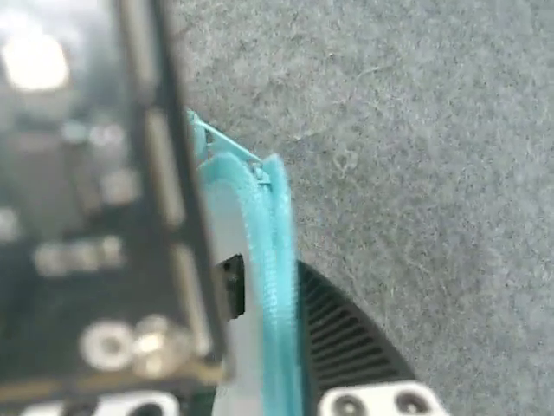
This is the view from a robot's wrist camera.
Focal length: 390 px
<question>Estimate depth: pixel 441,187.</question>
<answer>Approx. 24.3 cm</answer>
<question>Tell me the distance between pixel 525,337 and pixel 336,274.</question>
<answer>Approx. 13.8 cm</answer>
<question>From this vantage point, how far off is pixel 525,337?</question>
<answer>Approx. 25.6 cm</answer>
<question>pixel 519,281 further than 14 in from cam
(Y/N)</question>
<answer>N</answer>
